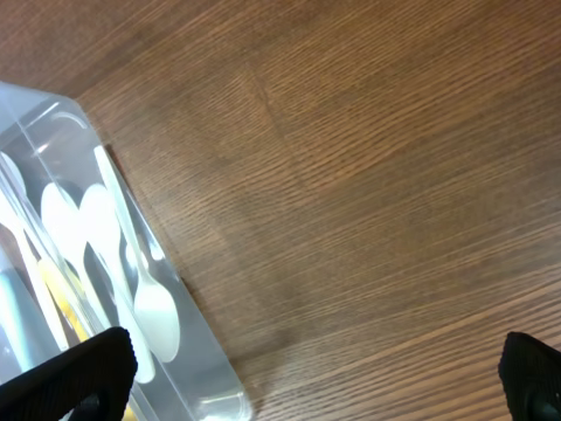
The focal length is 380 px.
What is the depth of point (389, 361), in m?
0.27
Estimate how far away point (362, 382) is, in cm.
27.2
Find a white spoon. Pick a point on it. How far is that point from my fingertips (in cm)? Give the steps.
Where the fingertips would meet: at (316, 348), depth ≈ 9.5 cm
White spoon: at (98, 208), depth ≈ 29.0 cm
Forward = object depth − fingertip depth = 29.0 − 9.5 = 19.5 cm
Right of the fingertips ≈ -16.7 cm
Down from the fingertips ≈ -3.5 cm
Total distance = √(forward² + right² + down²) = √(19.5² + (-16.7)² + (-3.5)²) = 25.9 cm
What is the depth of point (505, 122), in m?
0.23
